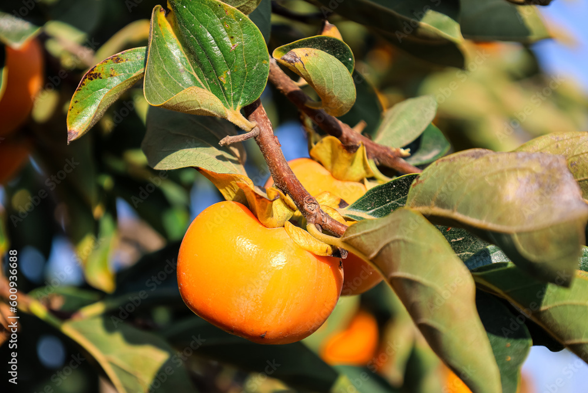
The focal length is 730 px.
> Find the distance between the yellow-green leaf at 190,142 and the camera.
34.6 centimetres
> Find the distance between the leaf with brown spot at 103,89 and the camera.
31.6 centimetres
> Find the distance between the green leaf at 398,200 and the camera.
33.2 centimetres
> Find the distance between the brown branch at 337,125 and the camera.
38.2 centimetres
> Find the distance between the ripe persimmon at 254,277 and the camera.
29.9 centimetres
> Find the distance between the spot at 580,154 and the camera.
32.4 centimetres
